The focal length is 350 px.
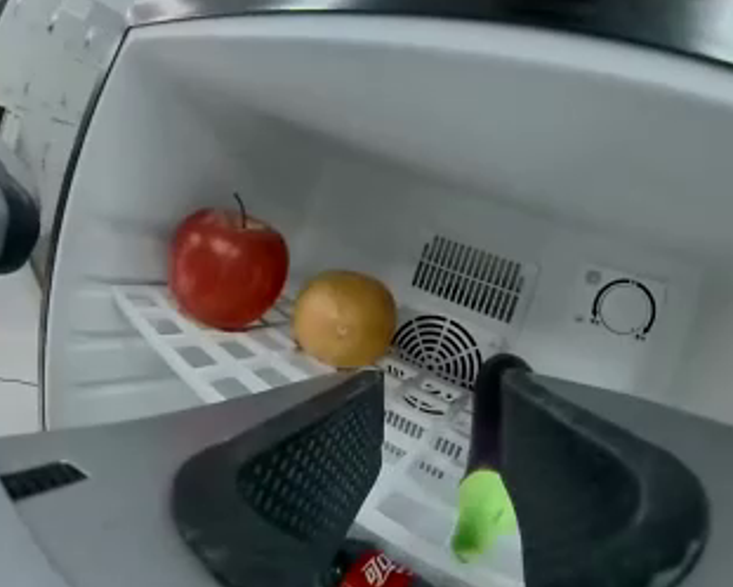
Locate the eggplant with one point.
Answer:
(496, 406)

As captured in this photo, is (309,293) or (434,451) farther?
(309,293)

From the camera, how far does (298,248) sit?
1.168ft

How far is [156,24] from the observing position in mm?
146

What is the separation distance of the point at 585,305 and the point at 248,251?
9.02 inches

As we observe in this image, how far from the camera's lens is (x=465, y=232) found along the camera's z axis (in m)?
0.272

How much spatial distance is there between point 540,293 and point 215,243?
22.2cm

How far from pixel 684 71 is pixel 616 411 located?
0.260 ft

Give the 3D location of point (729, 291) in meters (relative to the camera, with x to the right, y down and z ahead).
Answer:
(0.208, 0.013, 0.147)

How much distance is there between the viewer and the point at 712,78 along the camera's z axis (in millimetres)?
40

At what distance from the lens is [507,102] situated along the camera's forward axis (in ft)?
0.267

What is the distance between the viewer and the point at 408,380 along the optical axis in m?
0.257

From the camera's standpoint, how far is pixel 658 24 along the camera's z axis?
0.138 ft

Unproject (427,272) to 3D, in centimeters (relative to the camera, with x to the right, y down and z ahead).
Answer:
(5.0, -1.6, 29.3)

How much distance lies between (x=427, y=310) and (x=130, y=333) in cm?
22.7

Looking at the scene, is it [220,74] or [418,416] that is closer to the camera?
[220,74]

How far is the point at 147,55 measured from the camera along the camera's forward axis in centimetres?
17.0

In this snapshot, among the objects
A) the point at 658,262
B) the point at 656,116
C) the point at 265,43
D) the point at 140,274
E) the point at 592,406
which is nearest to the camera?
the point at 656,116

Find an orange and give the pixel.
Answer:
[345, 317]

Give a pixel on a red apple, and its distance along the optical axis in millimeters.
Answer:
[232, 267], 215 millimeters
